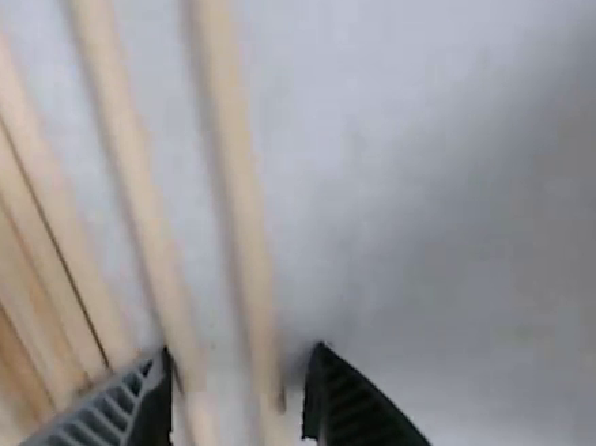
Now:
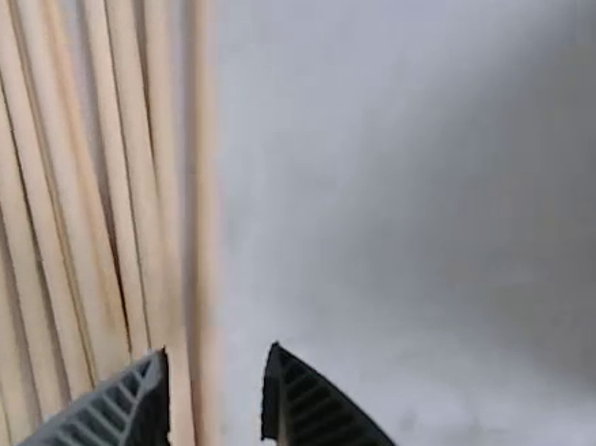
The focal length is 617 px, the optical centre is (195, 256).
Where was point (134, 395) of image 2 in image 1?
on the gripper
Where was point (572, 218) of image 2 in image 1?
out of view
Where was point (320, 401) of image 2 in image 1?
on the gripper
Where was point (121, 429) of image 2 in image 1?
on the gripper
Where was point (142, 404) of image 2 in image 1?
on the gripper
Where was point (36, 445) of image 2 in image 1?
on the gripper
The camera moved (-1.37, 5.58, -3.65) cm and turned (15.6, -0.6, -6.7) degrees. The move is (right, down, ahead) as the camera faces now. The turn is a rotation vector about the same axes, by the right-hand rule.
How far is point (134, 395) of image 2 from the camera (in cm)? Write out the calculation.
In image 1: it moves with the camera, so can't triangulate
Depth by eye ≈ 12.0 cm
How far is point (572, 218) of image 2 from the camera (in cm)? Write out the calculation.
In image 1: out of view, so can't triangulate
Depth by eye ≈ 15.0 cm
